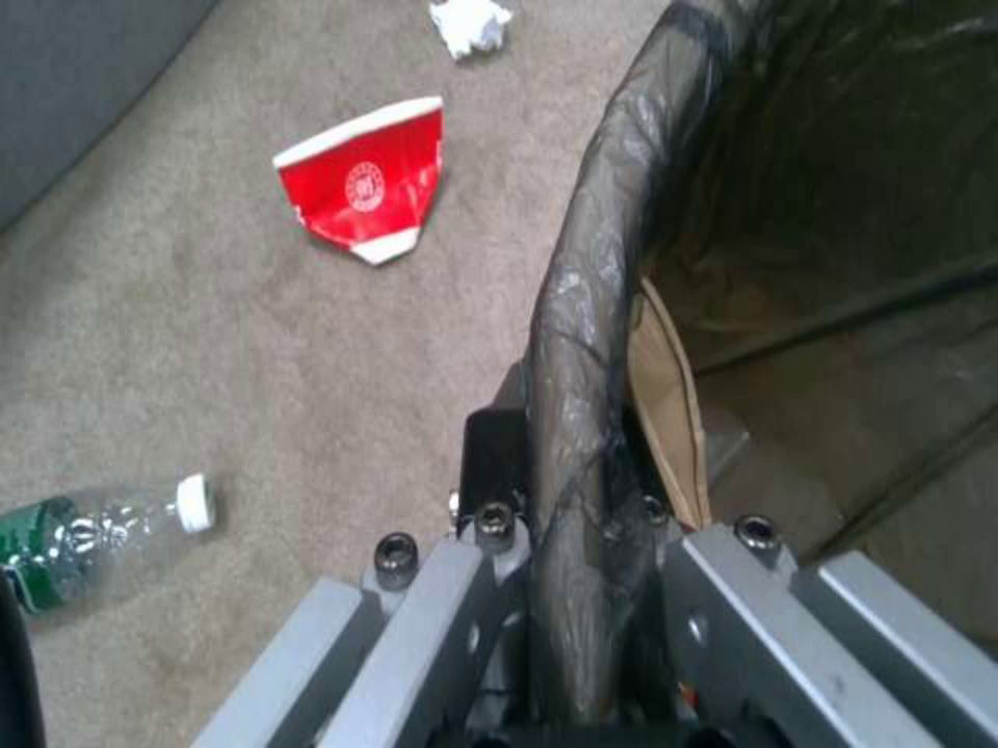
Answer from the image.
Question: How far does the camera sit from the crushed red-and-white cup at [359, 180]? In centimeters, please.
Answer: Roughly 48.5 centimeters from the viewpoint.

